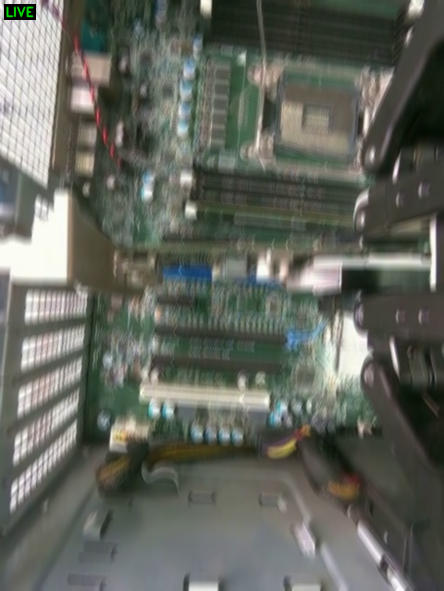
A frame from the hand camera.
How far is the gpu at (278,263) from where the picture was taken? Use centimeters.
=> 13.2
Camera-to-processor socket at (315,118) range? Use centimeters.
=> 25.5
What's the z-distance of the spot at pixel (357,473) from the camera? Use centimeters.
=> 19.2
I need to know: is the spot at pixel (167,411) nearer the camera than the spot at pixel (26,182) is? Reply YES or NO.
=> NO
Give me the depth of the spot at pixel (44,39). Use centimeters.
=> 19.0
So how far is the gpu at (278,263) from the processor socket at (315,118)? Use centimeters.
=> 17.4
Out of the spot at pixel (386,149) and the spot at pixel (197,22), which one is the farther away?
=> spot at pixel (197,22)
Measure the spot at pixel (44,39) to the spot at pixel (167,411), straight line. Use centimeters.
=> 22.5
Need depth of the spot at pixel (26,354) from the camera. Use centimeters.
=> 15.5
